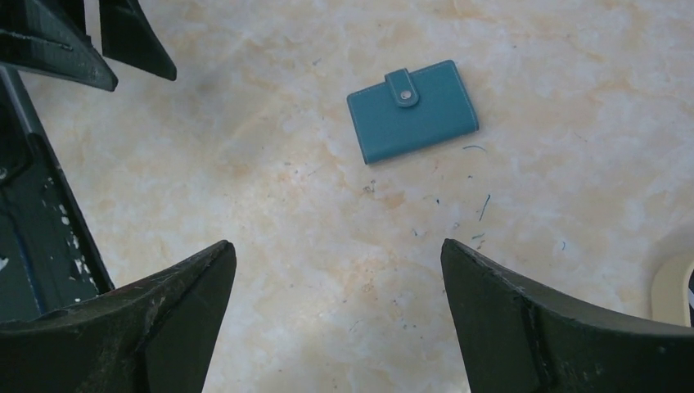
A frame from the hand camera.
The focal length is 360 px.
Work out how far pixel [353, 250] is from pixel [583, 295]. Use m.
0.184 m

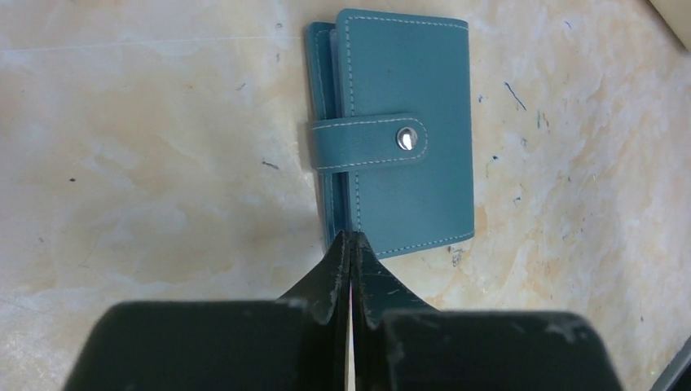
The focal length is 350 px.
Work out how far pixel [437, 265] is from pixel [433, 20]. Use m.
0.123 m

